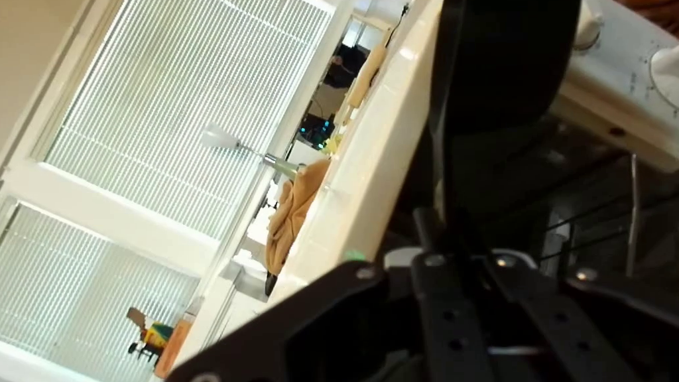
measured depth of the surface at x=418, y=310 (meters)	0.10
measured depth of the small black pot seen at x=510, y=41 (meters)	0.13
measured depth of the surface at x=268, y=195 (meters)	2.18
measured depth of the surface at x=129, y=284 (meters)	2.13
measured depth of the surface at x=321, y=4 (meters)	2.31
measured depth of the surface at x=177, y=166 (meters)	2.20
